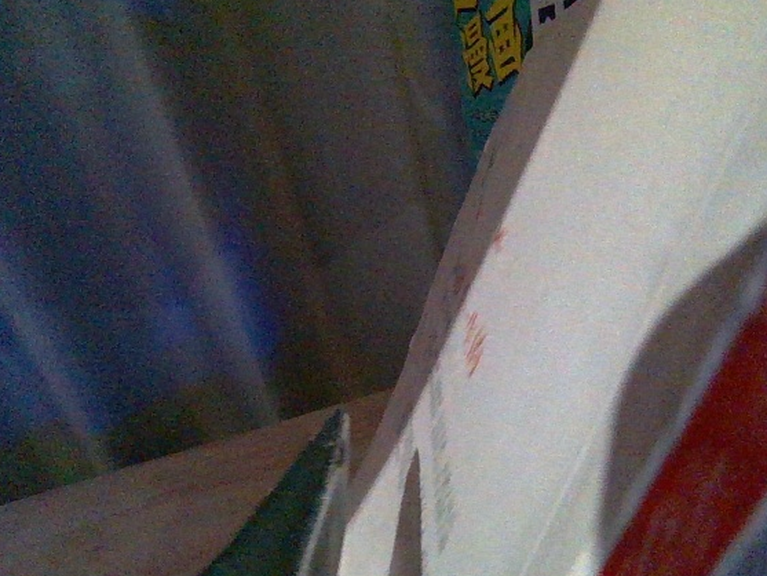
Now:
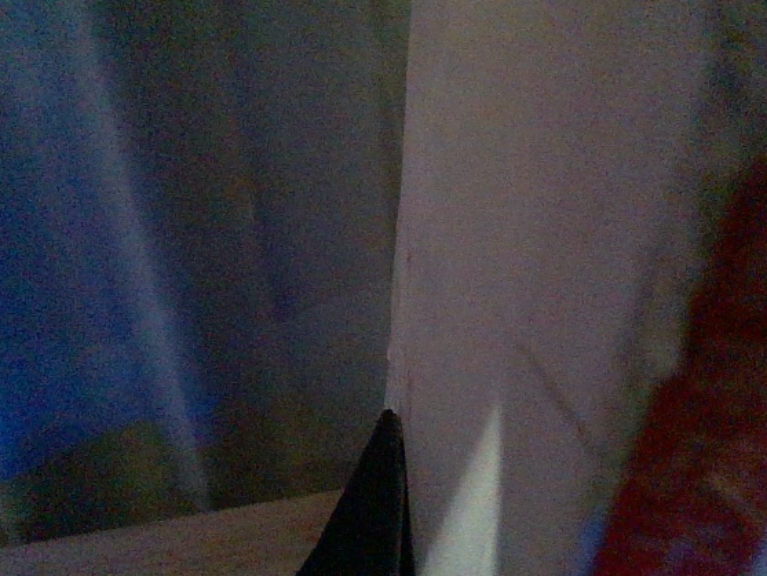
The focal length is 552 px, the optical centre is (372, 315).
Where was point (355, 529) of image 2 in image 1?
on the gripper
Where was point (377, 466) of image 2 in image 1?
on the gripper
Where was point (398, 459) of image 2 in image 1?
on the gripper
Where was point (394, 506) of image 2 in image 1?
on the gripper
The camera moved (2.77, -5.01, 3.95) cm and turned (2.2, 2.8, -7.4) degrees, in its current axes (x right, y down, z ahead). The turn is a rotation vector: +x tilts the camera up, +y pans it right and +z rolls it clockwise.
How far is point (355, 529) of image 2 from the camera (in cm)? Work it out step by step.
Match in image 1: it moves with the camera, so can't triangulate
Depth by eye ≈ 7.0 cm
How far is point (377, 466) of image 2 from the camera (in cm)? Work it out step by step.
Match in image 1: it moves with the camera, so can't triangulate
Depth by eye ≈ 7.8 cm
